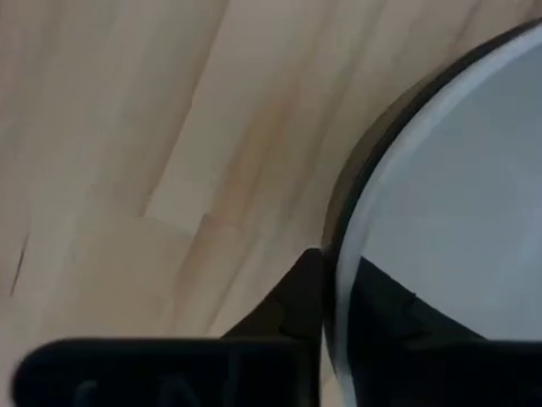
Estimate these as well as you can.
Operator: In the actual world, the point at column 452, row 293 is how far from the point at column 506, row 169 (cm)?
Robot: About 4.6cm.
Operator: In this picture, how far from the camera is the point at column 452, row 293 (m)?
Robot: About 0.123m.
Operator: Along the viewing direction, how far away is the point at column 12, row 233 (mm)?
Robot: About 160mm.
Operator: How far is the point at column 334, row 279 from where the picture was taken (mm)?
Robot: About 87mm.
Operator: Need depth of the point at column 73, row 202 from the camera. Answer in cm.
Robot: About 15.9cm.
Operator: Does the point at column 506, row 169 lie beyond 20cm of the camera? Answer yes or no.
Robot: No.
